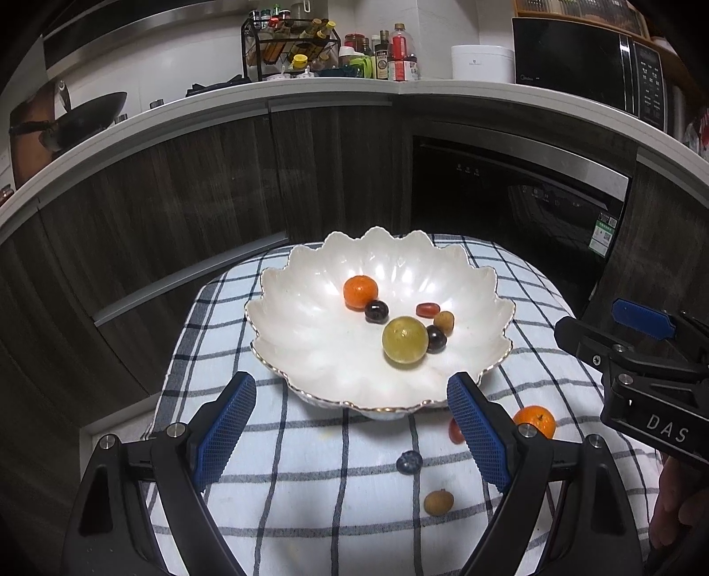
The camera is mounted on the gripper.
**Question:** Looking at the picture, what's the actual width of the green grape?
**Answer:** approximately 4.5 cm

**Question:** Depth of the white scalloped bowl from the viewer?
**Answer:** approximately 30.6 cm

**Question:** Give me the range from the camera to the dark cherry @ column 375, row 310.
**Answer:** approximately 31.7 cm

**Question:** Give me the range from the camera to the green grape.
**Answer:** approximately 25.3 cm

